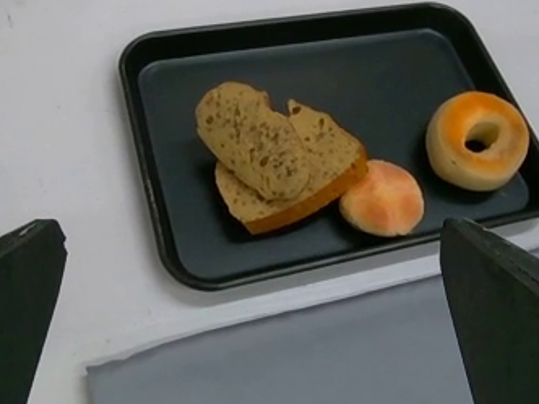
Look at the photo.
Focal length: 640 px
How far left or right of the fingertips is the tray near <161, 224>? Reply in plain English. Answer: Lining my fingers up with the tray near <161, 224> takes a sideways move of 76 mm to the left.
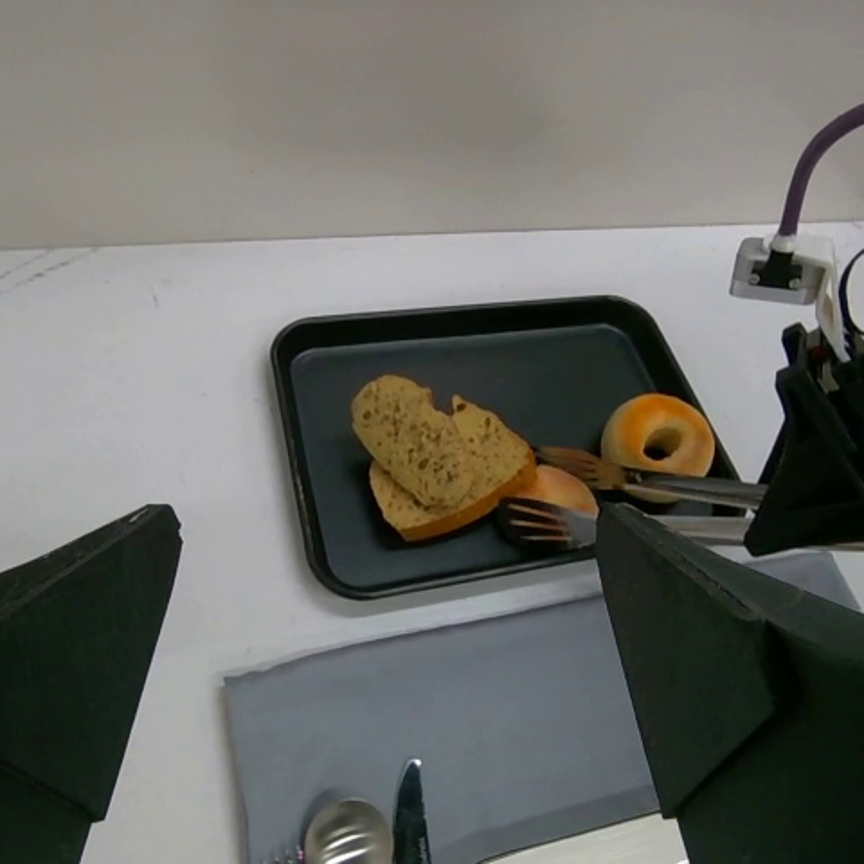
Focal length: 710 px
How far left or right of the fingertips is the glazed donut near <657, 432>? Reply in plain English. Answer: Lining my fingers up with the glazed donut near <657, 432> takes a sideways move of 201 mm to the right.
